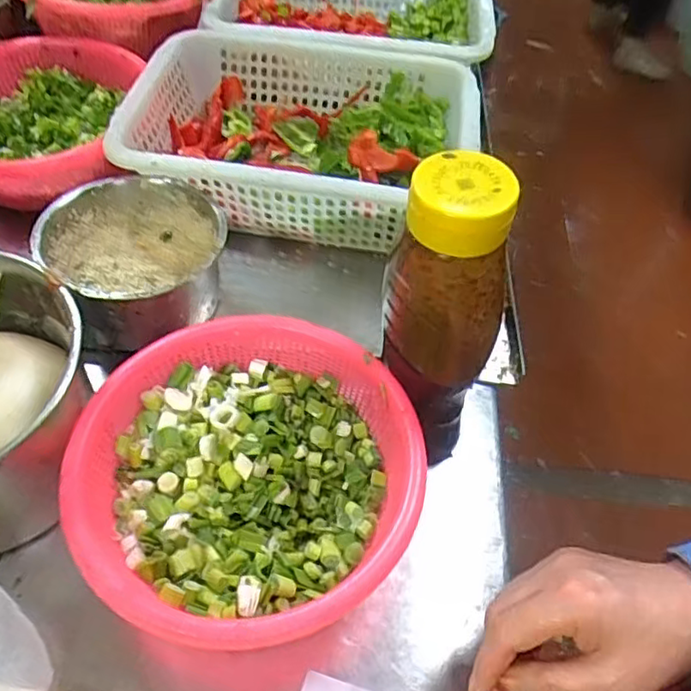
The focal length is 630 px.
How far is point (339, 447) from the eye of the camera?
0.43m

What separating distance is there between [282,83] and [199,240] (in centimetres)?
21.9

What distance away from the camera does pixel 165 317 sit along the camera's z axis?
45.9cm

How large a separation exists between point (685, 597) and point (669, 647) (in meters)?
0.03

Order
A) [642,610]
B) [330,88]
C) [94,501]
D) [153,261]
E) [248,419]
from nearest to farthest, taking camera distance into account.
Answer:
[642,610]
[94,501]
[248,419]
[153,261]
[330,88]

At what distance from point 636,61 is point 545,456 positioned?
1491 mm

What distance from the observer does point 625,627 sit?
29.4 centimetres

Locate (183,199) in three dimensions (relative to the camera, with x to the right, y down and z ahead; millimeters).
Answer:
(-132, -119, 509)

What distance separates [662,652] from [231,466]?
264 mm

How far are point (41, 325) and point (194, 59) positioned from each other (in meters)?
0.32

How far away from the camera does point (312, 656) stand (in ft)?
1.24

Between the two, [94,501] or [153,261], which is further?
[153,261]

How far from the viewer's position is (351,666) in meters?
0.38

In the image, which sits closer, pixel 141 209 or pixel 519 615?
pixel 519 615

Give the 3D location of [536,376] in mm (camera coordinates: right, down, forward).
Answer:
(609, 100, 2005)

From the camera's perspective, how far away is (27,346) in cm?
42.0

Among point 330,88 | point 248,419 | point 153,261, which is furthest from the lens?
point 330,88

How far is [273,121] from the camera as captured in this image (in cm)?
64.4

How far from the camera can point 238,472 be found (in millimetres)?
416

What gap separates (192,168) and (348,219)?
0.13m

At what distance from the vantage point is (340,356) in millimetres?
438

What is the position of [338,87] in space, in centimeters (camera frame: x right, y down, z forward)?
(-0.7, -26.2, 63.8)

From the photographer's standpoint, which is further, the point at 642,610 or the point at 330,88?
the point at 330,88
